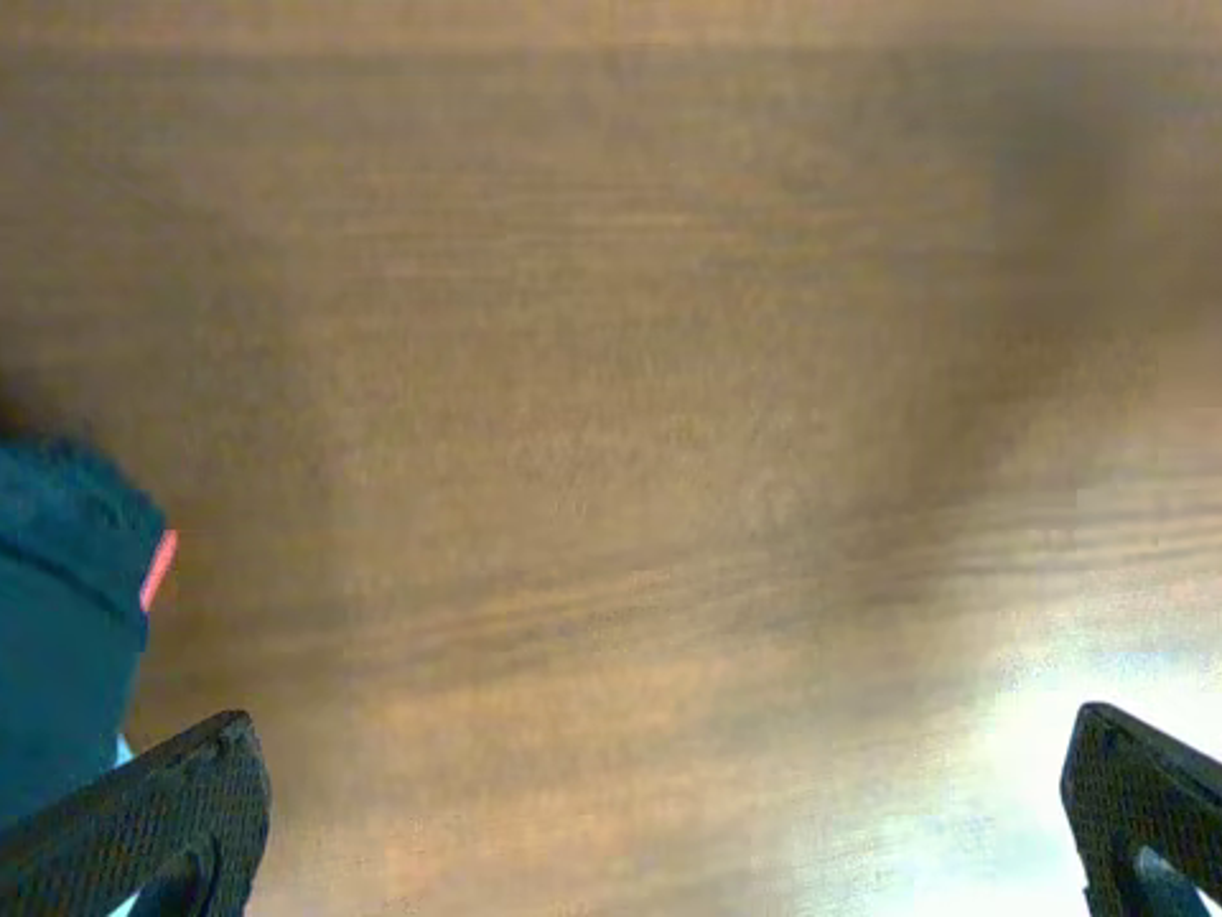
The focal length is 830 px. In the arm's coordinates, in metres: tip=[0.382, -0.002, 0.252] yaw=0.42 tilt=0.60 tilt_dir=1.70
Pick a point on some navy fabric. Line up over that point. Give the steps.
Navy fabric: at (3, 531)
Spot straight below the gripper: (547, 610)
Gap right in the image ≈ -0.157 m
Gap up in the image ≈ 0.027 m
Image right, in the arm's axes = (cos(yaw), sin(yaw)) = (cos(0.42), sin(0.42)) = (0.913, 0.408)
Image up, in the arm's axes = (-sin(yaw), cos(yaw)) = (-0.408, 0.913)
Move = gap right × image right + gap up × image up = -0.157 × (0.913, 0.408) + 0.027 × (-0.408, 0.913) = (-0.154, -0.039) m
New position = tip + move = (0.382, -0.002) + (-0.154, -0.039) = (0.228, -0.041) m
Distance to move = √((-0.154)² + (-0.039)²) = 0.159 m
Lined up to begin with (within 0.02 m)? 0.159 ≥ 0.02, so no
